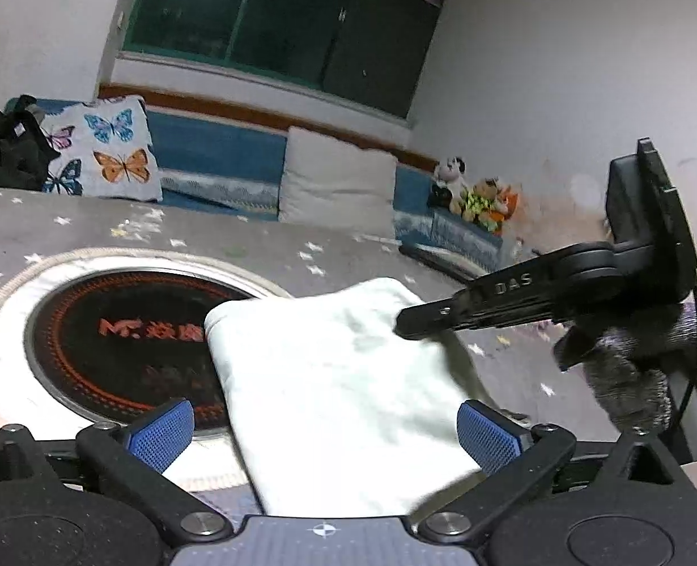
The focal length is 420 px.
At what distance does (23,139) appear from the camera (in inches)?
45.30

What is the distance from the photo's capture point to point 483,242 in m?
1.971

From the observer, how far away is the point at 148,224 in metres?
0.515

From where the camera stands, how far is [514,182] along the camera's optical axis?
2.078 metres

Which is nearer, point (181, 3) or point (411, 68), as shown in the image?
point (181, 3)

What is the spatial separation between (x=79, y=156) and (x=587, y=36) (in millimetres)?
2357

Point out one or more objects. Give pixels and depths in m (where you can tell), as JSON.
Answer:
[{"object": "round black burner", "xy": [119, 339], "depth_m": 0.297}, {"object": "pale cloth", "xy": [339, 390]}]

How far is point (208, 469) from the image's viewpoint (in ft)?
0.693

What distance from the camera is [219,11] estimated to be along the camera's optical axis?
7.213ft

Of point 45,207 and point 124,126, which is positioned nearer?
point 45,207

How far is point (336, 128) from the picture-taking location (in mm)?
2674

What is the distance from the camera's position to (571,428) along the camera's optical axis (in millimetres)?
372

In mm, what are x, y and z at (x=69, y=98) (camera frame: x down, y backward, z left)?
(-904, -1547, 1313)

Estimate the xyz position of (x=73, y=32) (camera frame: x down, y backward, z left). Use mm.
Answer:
(-1199, -1395, 1255)

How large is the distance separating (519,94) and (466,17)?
0.881m

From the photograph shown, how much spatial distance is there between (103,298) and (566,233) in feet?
6.253

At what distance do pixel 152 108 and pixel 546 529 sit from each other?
2250 millimetres

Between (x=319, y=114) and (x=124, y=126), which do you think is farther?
(x=319, y=114)
